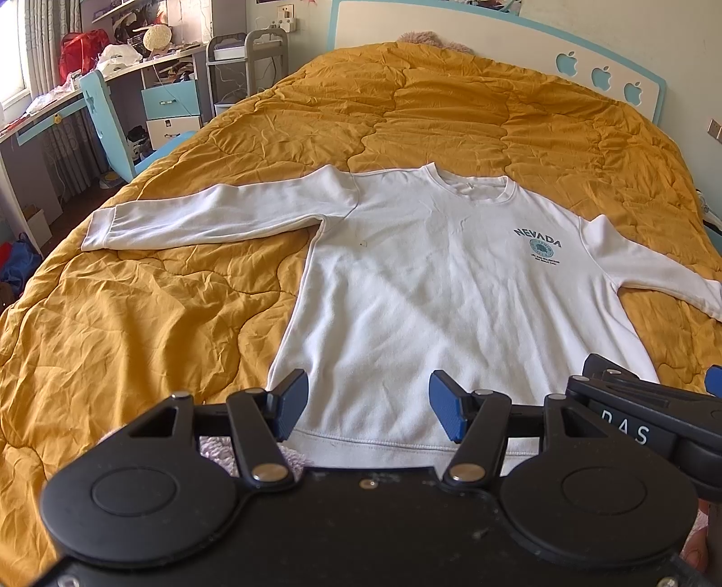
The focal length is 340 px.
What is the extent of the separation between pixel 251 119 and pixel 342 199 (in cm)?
45.0

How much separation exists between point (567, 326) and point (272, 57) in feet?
4.821

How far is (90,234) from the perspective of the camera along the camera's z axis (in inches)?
15.97

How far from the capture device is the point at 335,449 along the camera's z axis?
26.5cm

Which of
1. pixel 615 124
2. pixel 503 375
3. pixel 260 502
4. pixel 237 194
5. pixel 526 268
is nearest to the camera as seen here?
pixel 260 502

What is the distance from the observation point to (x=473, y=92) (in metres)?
0.903

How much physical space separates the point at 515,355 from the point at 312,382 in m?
0.221

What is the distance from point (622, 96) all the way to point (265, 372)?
5.415ft

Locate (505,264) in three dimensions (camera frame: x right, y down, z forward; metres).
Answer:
(0.196, -0.042, 0.464)

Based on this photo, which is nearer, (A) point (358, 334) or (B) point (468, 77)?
(A) point (358, 334)

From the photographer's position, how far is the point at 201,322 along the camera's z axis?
13.58 inches

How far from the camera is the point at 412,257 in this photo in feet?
1.515

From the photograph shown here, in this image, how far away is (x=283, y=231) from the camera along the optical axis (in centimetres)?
47.0

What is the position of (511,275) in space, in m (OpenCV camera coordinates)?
(0.197, -0.025, 0.445)

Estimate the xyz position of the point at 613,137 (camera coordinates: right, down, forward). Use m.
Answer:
(0.840, -0.537, 0.847)

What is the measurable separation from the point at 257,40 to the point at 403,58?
0.642m

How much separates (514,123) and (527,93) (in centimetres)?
13.0

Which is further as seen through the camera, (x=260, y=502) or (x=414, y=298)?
(x=414, y=298)

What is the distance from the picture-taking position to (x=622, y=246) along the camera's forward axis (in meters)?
0.534

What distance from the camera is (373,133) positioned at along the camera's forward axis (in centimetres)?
78.3

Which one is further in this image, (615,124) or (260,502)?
(615,124)

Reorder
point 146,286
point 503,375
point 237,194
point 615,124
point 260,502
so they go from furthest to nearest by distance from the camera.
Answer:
point 615,124 > point 237,194 > point 146,286 > point 503,375 > point 260,502

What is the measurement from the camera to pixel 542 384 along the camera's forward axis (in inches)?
12.44
